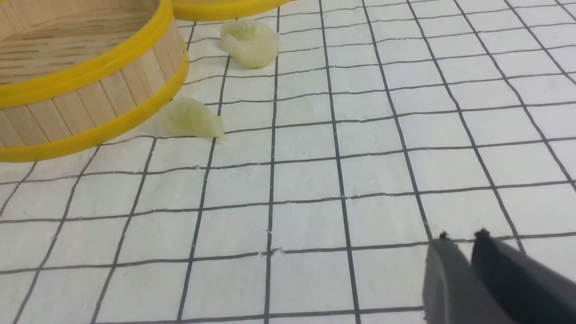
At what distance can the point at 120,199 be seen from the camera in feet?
1.062

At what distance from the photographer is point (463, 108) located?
1.161ft

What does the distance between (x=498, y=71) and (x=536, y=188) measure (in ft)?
0.462

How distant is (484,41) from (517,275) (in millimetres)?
390

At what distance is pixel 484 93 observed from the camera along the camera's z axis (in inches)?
14.36

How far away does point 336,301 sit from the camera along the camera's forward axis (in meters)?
0.244

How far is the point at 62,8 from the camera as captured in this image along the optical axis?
511 millimetres

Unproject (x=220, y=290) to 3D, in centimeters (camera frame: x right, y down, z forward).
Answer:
(-4.0, 7.6, 25.8)

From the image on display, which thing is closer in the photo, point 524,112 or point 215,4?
point 524,112

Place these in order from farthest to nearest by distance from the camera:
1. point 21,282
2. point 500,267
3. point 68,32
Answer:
point 68,32, point 21,282, point 500,267

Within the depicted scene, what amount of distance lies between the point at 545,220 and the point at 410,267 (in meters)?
0.090

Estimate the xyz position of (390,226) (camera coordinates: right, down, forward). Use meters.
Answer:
(0.065, 0.041, 0.277)

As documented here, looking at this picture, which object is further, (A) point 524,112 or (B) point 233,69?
(B) point 233,69

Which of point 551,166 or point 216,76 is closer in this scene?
point 551,166

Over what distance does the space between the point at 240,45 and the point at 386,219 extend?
0.779ft

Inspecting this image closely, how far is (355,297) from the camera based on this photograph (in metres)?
0.245

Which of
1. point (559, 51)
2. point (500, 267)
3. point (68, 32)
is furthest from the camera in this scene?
point (68, 32)

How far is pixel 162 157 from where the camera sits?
35.3cm

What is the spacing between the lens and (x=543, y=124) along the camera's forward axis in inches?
12.96

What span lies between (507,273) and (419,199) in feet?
0.671

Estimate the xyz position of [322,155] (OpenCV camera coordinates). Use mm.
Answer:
(26, -5, 333)

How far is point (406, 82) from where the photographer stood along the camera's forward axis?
0.390 m

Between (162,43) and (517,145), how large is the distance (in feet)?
0.994
